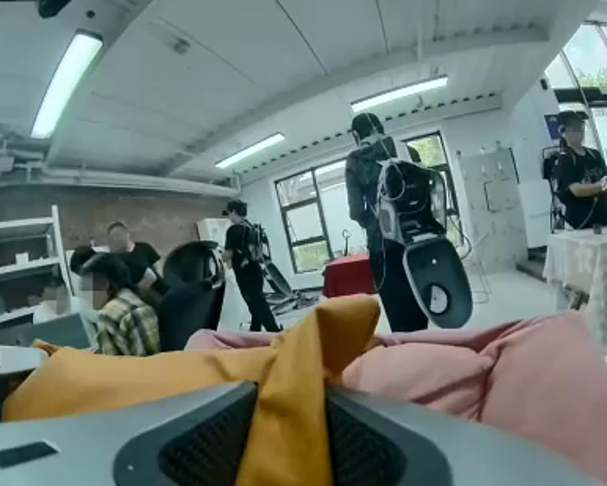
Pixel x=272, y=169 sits 503 centimetres from the camera.
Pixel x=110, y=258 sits 85 centimetres from the camera.
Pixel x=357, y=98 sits 317 centimetres from the camera.
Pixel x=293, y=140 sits 424 centimetres from the camera.
